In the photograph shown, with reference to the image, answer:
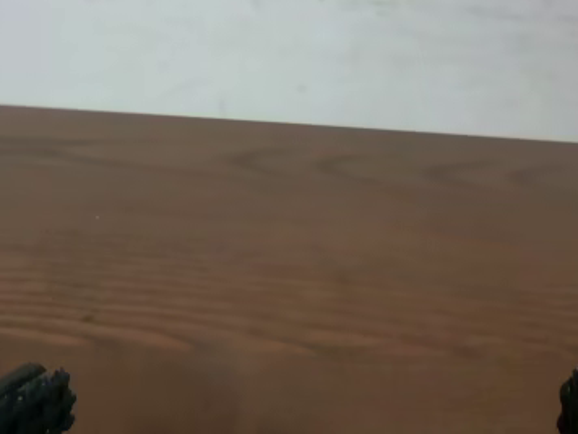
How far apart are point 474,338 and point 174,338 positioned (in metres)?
0.193

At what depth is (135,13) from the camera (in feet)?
1.848

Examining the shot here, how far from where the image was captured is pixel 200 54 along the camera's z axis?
1.915ft

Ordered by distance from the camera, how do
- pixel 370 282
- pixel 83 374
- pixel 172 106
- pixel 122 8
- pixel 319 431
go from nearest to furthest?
pixel 319 431, pixel 83 374, pixel 370 282, pixel 122 8, pixel 172 106

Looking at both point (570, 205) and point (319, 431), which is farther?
point (570, 205)

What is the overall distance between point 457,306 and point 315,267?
0.106 meters

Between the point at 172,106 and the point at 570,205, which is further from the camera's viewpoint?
the point at 172,106

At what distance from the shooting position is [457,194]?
1.659 feet

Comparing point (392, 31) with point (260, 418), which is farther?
point (392, 31)

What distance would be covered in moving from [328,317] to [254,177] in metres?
0.199

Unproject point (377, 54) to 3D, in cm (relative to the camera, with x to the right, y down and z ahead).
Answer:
(9.9, -18.0, 57.9)

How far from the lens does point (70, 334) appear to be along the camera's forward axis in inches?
12.86

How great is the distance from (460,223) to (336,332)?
0.183 metres

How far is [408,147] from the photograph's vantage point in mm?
590

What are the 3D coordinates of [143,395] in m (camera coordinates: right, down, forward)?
(-0.079, 0.097, 0.293)

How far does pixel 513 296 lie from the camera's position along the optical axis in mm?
379

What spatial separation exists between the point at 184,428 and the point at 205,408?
1.6cm

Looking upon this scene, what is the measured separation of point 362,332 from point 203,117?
0.368 m

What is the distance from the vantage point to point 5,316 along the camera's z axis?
0.337 meters

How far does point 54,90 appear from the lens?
0.607 m

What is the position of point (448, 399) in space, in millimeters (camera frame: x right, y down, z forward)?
(92, 105, 300)

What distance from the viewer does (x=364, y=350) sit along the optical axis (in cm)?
32.8

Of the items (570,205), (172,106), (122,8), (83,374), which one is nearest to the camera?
(83,374)
